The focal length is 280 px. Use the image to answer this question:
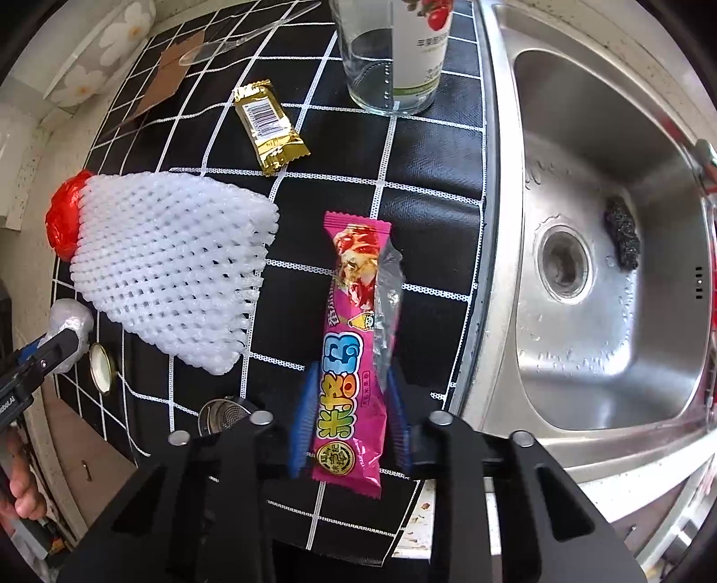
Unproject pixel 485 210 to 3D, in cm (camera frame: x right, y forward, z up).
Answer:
(6.4, 11.9, 4.4)

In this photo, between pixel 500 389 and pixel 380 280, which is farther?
pixel 500 389

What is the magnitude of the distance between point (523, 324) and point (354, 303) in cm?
29.5

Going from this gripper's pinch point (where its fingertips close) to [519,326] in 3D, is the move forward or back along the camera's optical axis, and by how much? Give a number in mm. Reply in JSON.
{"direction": "forward", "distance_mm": 174}

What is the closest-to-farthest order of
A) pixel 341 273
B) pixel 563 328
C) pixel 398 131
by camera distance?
pixel 341 273, pixel 398 131, pixel 563 328

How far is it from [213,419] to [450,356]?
0.426 feet

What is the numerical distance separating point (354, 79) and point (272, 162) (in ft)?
0.203

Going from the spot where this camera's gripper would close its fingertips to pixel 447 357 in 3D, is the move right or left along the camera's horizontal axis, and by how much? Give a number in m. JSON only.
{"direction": "right", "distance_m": 0.043}

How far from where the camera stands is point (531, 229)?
309 mm

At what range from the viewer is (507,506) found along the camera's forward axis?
0.049 m

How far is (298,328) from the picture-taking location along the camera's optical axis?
0.430ft

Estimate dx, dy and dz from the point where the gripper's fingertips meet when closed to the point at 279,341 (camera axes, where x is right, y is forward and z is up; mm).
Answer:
(-37, 3, 16)

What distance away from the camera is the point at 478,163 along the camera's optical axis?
0.392ft

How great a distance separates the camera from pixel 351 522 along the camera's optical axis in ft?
0.417

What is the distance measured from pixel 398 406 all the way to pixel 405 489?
7.8 centimetres

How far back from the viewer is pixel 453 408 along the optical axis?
121 mm

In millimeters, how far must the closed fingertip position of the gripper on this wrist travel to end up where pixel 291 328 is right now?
39

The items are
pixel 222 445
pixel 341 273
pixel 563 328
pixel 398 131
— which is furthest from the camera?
pixel 563 328

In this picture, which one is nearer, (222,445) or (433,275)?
(222,445)

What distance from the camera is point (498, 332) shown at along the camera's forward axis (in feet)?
0.383

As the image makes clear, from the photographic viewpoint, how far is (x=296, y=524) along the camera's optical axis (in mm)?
131

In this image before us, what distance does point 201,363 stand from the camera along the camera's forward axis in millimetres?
109

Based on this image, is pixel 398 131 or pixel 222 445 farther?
pixel 398 131

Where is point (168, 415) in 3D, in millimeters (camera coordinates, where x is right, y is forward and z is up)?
(-120, 139, -74)

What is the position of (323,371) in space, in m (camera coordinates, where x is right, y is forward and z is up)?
(-0.012, 0.108, -0.028)

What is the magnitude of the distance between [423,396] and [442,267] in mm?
60

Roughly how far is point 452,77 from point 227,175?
14.9cm
